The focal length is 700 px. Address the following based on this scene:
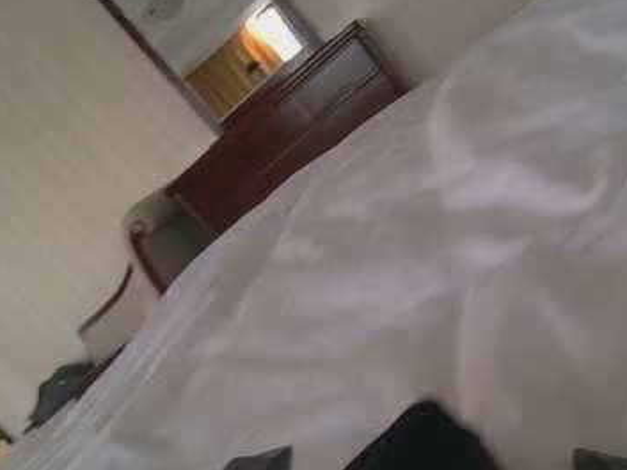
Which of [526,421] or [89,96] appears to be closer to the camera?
[526,421]

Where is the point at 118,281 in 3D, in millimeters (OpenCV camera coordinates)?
(-1051, 261, 3944)

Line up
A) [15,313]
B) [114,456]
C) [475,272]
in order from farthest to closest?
[15,313] → [114,456] → [475,272]

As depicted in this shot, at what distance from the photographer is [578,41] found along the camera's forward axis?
60.7cm

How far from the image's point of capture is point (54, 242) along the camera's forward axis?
3941 millimetres

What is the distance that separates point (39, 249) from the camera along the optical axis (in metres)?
3.969

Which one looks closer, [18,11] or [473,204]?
[473,204]

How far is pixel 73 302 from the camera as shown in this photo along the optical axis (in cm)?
402.2

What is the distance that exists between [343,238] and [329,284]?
0.345 feet

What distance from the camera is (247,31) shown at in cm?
345.6

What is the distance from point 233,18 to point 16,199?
151.5 cm

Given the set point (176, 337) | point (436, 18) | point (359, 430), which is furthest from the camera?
point (436, 18)

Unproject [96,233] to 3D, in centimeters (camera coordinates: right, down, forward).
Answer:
(-113.8, 0.1, 388.9)

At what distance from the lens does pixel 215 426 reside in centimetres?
49.8

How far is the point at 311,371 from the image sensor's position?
442 mm

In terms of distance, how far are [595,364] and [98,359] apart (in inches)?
158.63

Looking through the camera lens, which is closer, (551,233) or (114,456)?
(551,233)

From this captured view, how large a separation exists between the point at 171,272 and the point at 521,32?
2537 mm

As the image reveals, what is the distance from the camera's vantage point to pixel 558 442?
0.678ft

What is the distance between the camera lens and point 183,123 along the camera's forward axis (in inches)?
143.72

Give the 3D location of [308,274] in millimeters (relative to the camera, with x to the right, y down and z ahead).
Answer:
(-4, 36, 632)

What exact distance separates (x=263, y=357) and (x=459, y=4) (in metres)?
3.069

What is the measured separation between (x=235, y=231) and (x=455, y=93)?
81.3 cm
